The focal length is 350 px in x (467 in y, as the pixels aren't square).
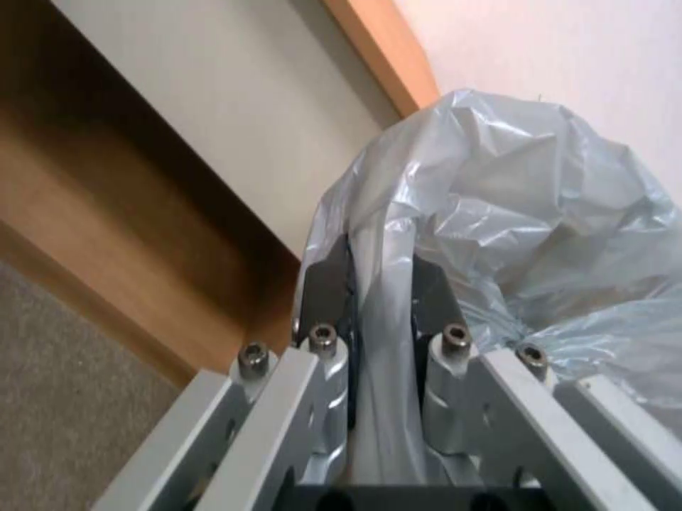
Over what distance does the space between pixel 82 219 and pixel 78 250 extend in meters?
0.035

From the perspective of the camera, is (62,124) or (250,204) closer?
(250,204)

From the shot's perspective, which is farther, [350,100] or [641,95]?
[641,95]

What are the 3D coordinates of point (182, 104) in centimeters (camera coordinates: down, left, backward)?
(-9.2, 12.8, -27.8)

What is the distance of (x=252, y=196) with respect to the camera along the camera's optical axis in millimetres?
314

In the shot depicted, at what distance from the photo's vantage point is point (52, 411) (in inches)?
14.74

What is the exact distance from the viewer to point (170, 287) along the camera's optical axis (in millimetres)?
472

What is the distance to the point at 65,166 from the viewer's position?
434mm

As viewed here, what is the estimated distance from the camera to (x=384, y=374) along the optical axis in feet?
0.338

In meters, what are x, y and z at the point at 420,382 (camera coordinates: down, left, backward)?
(0.027, -0.023, -0.099)

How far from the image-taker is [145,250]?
468mm

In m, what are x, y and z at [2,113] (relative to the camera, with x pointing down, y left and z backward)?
(-0.126, 0.399, -0.404)

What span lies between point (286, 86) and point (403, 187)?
0.170m

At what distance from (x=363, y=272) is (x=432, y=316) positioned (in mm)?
27

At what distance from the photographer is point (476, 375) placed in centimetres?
8.2

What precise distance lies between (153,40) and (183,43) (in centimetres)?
2.3

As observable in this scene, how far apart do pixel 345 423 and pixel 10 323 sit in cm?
46.8

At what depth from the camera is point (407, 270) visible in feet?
0.370

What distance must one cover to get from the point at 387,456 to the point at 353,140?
212 millimetres

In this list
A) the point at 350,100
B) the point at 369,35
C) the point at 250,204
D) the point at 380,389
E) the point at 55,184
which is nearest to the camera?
the point at 380,389

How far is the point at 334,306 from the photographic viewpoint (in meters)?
0.106

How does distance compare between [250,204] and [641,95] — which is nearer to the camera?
[250,204]

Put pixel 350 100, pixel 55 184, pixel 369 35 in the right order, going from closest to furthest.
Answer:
1. pixel 369 35
2. pixel 350 100
3. pixel 55 184
